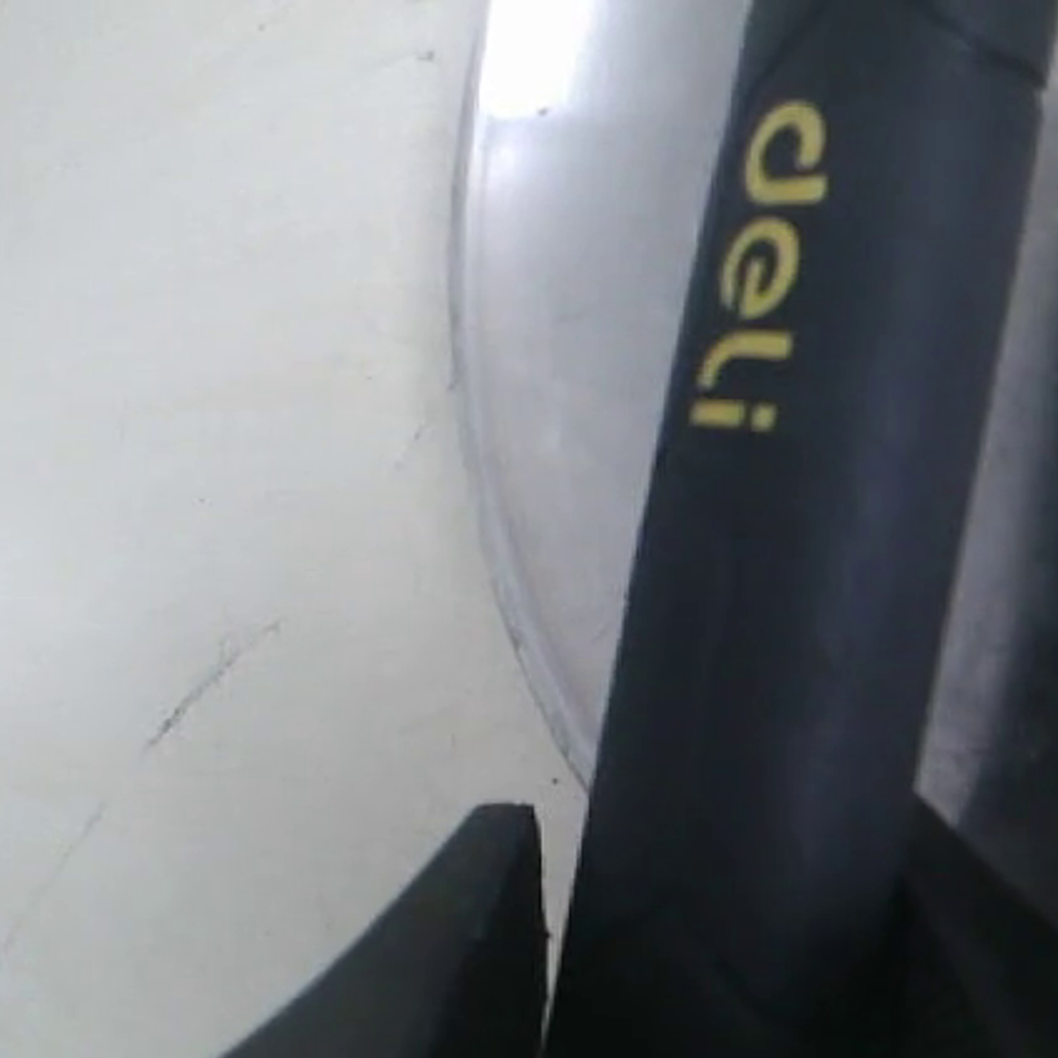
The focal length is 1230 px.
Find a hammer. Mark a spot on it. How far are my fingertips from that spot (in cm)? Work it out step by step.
Where the fingertips would meet: pixel (703, 898), depth ≈ 12.0 cm
Hammer: pixel (772, 625), depth ≈ 9.1 cm
Forward = object depth − fingertip depth = 9.1 − 12.0 = -2.9 cm
Right of the fingertips ≈ 0.5 cm
Down from the fingertips ≈ -2.8 cm
Distance = √(forward² + right² + down²) = √((-2.9)² + 0.5² + (-2.8)²) = 4.1 cm
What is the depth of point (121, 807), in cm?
28.4
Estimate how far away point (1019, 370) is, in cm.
12.7
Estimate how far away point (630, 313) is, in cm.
16.0
